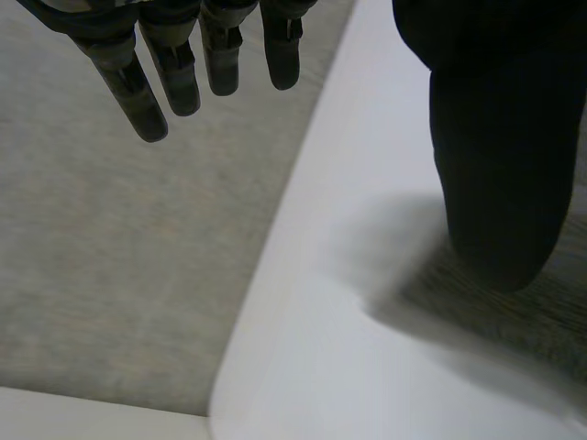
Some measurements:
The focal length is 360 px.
Depth of the spot at (72,57) from the viewer?
[1] 32.5 cm
[2] 93.8 cm
[3] 65.9 cm
[4] 46.2 cm
4
Depth of the spot at (287,99) from the viewer?
[1] 103.2 cm
[2] 57.0 cm
2
Depth of the spot at (167,294) from the viewer?
[1] 53.1 cm
[2] 79.0 cm
1
Depth of the spot at (34,71) from the viewer?
[1] 78.9 cm
[2] 25.6 cm
[3] 45.0 cm
3
Depth of the spot at (51,422) from the viewer?
[1] 10.5 cm
[2] 42.5 cm
[3] 21.1 cm
[4] 85.2 cm
2
Depth of the spot at (277,167) from the viewer?
[1] 84.7 cm
[2] 57.4 cm
2
depth of the spot at (364,124)
[1] 24.3 cm
[2] 42.0 cm
2
